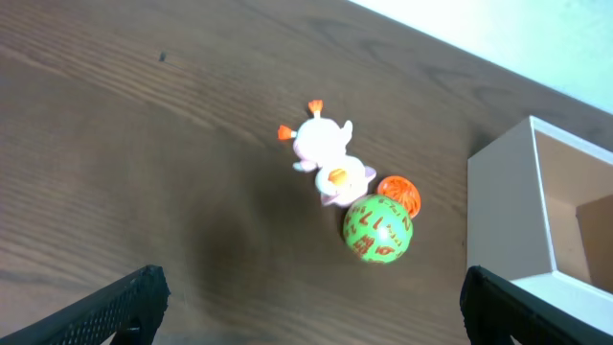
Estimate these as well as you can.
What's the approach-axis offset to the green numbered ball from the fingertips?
15.5 cm

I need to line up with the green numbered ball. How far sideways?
right by 6.1 cm

